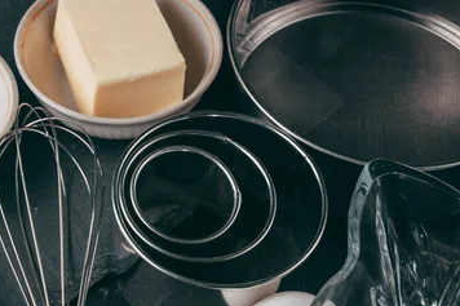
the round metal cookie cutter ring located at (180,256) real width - 8 cm
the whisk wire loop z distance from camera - 76 cm
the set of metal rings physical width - 10 cm
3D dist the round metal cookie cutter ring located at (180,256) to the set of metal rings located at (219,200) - 5 cm
